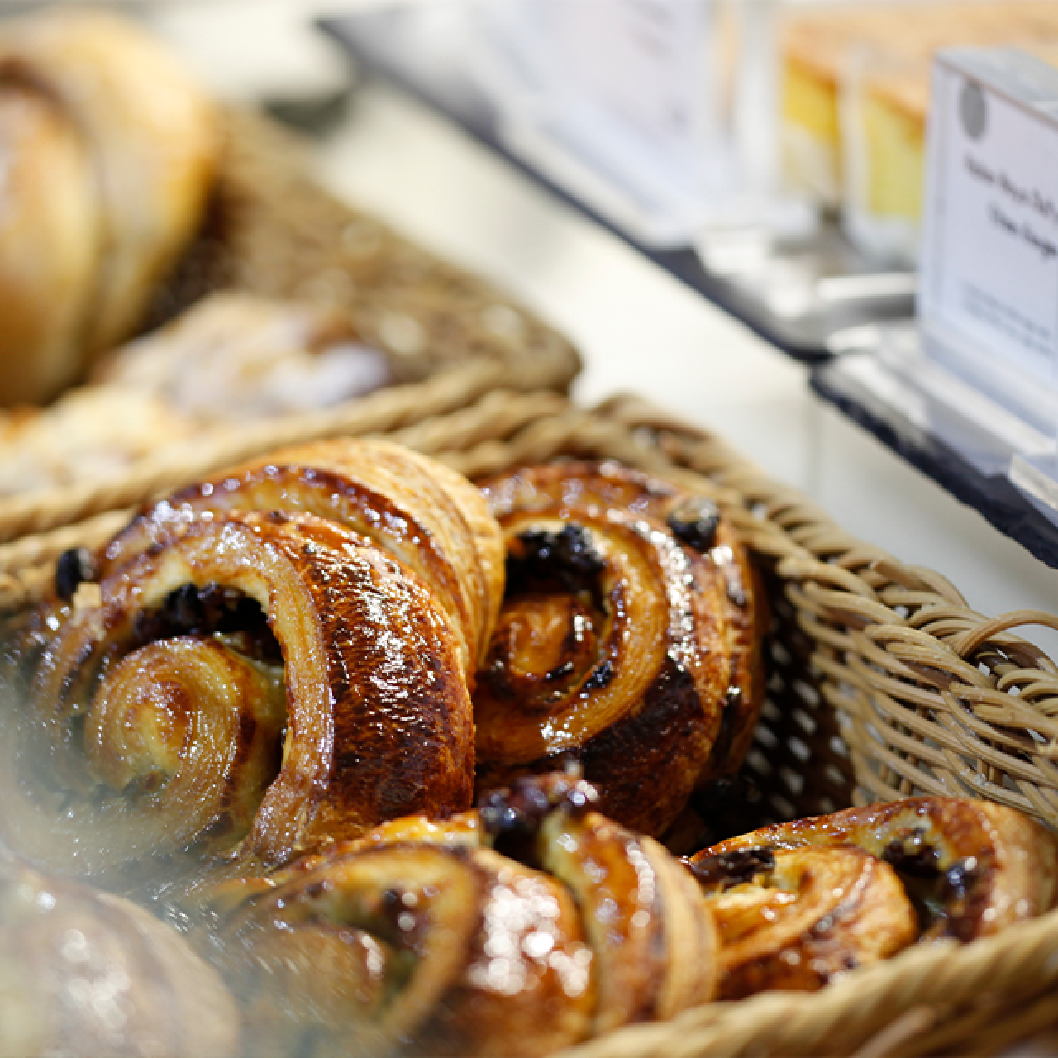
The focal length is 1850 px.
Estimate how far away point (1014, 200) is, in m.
0.437
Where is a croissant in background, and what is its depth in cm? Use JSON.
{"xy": [620, 640], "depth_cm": 43.1}
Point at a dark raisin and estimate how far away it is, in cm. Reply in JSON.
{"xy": [733, 867], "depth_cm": 38.1}
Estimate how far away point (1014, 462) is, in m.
0.445
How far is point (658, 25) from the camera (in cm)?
58.2
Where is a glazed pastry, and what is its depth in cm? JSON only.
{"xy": [367, 508], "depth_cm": 42.7}
